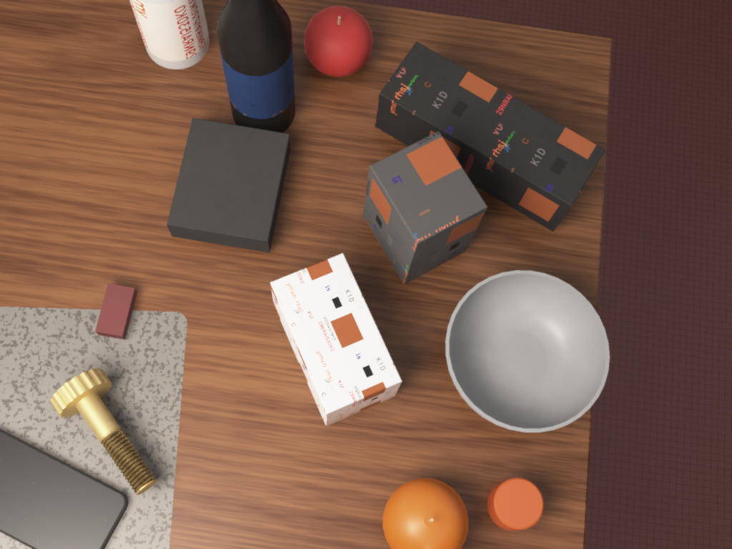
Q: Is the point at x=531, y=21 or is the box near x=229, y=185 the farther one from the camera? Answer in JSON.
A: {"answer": "point at x=531, y=21"}
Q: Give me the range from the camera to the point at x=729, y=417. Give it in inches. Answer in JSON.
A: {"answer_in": 58.9}
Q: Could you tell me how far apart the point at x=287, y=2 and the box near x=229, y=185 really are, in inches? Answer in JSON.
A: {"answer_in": 8.6}
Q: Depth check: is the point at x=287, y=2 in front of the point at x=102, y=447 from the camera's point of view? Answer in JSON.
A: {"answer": false}
